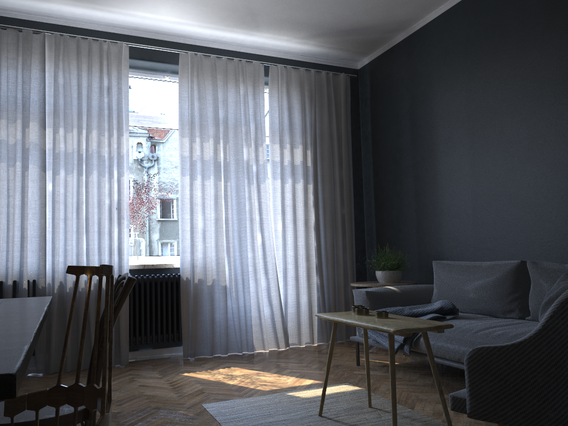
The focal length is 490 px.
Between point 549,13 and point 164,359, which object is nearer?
point 549,13

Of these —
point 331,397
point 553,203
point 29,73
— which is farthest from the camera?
point 29,73

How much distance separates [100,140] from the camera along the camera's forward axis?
4149 millimetres

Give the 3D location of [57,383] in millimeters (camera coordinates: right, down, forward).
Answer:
(-551, 395, 1199)

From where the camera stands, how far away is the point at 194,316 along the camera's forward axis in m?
4.34

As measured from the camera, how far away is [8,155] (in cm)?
390

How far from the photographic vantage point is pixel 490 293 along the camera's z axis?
3.31 metres

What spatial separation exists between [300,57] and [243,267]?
91.6 inches

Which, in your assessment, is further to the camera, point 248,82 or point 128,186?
point 248,82

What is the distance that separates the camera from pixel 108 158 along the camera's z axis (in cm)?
418

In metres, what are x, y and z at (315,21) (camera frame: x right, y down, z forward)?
(0.29, -1.82, 4.49)

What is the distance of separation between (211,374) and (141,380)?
50cm

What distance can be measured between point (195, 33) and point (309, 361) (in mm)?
3169

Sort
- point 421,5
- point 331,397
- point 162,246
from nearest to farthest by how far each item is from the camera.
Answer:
1. point 331,397
2. point 421,5
3. point 162,246

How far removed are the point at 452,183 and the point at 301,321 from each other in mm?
1894

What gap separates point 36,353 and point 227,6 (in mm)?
3231

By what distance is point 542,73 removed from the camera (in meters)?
3.39

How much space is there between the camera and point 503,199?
12.1ft

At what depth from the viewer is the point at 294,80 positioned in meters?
4.99

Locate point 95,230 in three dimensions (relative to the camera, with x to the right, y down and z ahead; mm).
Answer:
(-1579, 80, 4112)

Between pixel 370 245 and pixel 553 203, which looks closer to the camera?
pixel 553 203

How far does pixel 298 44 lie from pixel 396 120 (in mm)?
1248

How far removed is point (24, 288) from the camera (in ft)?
12.6
